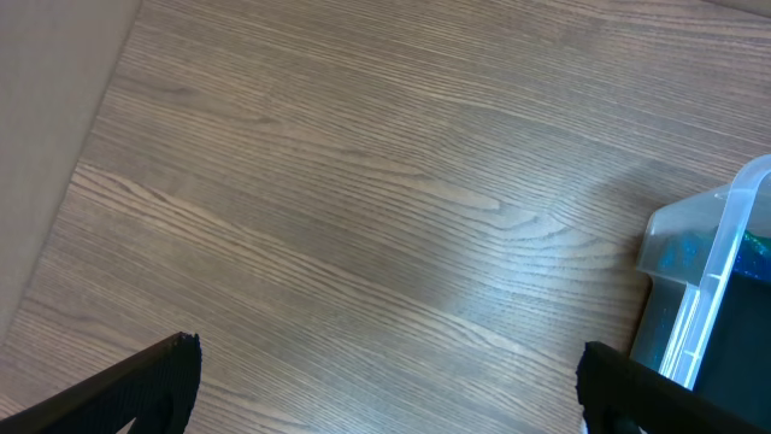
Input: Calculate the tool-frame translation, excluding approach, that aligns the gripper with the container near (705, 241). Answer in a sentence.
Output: You'd move 219 millimetres right and 59 millimetres down.
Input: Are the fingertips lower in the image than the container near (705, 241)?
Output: Yes.
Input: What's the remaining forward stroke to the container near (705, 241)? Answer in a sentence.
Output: That'd be 162 millimetres.
